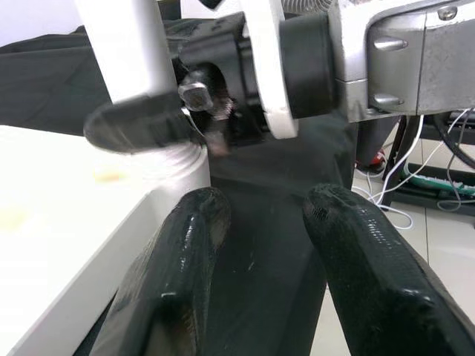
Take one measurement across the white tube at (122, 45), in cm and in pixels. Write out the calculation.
Physical span ≈ 3.7 cm
Edge pixels: (94, 52), (165, 35)
Span in the image = sqrt((165 - 94)^2 + (52 - 35)^2) = 73 px
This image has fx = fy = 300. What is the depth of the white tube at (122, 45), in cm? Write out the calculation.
Distance from the camera = focal length * physical span / span in the image = 300 * 3.7 / 73 = 15.2 cm
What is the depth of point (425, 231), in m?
0.918
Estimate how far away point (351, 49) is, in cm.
11.5
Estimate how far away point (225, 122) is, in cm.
14.0
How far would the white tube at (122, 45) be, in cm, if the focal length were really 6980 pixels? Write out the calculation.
Distance from the camera = focal length * physical span / span in the image = 6980 * 3.7 / 73 = 353.8 cm
